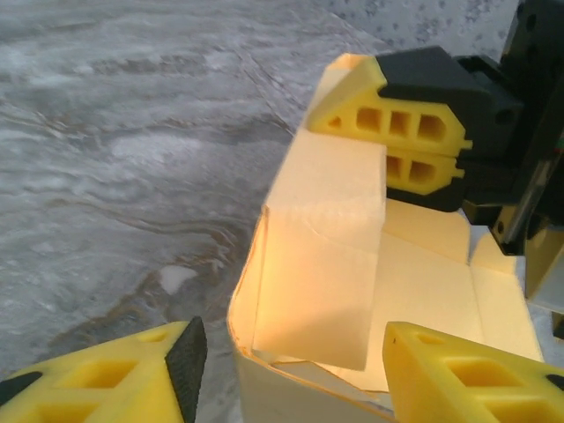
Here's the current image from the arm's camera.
Estimate the distance from the camera to the spot at (463, 27). Give it in millimeters.

About 595 millimetres

Estimate the distance from the camera to the spot at (538, 322). Give it in millimeters.

About 271 millimetres

Estimate the distance from the camera to the spot at (48, 300). Give it in millimeters.

About 179 millimetres

Estimate the distance from the camera to the spot at (250, 374). Give it in millimeters.

About 80 millimetres

Estimate the distance from the camera to the spot at (442, 41). Give it in millimeters.

About 619 millimetres

Estimate the distance from the camera to the spot at (389, 264). Give it in millimeters.

About 257 millimetres

What's the spatial distance between the spot at (538, 322) and the spot at (48, 300), in millimeters?

About 340 millimetres

distance from camera to the spot at (204, 28), in millimeters?

About 444 millimetres

